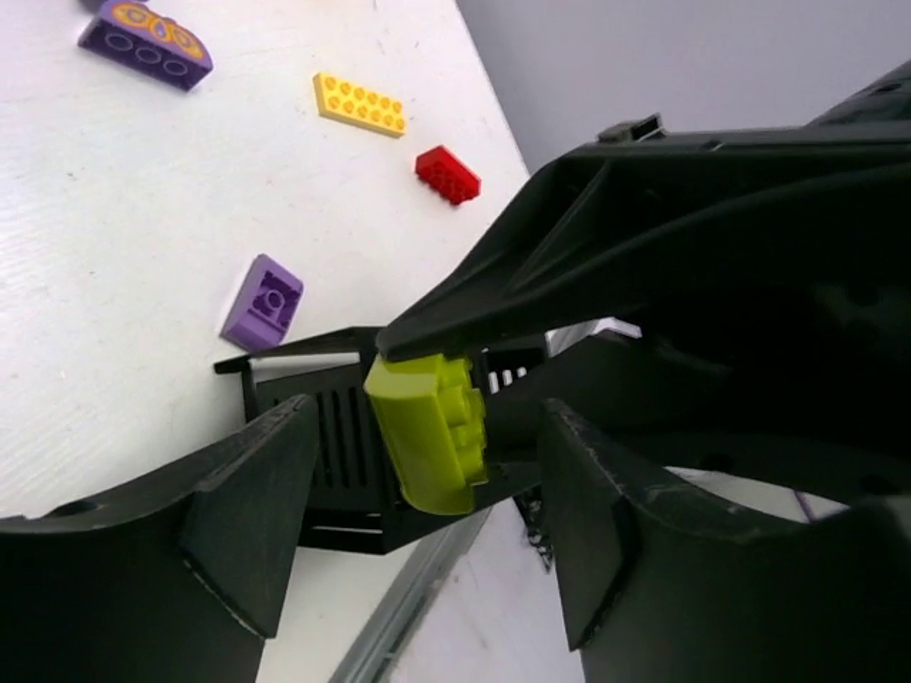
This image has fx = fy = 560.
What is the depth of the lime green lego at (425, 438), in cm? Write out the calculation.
Actual span ≈ 3.7 cm
Opposite edges: (422, 359), (429, 513)
Apparent span = √((429 − 422)² + (513 − 359)²) = 154 px
Distance = focal length × actual span / apparent span = 560 × 3.7 / 154 = 13.5 cm
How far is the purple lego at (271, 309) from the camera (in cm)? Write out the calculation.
Actual span ≈ 3.7 cm
Opposite edges: (238, 294), (291, 318)
Apparent span = √((291 − 238)² + (318 − 294)²) = 58 px
Distance = focal length × actual span / apparent span = 560 × 3.7 / 58 = 35.7 cm
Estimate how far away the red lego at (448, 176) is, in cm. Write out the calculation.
Actual span ≈ 6.7 cm
Opposite edges: (422, 153), (472, 198)
Apparent span = √((472 − 422)² + (198 − 153)²) = 67 px
Distance = focal length × actual span / apparent span = 560 × 6.7 / 67 = 56.0 cm
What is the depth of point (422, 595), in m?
0.45
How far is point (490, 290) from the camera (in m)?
0.15
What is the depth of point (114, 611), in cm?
6.2
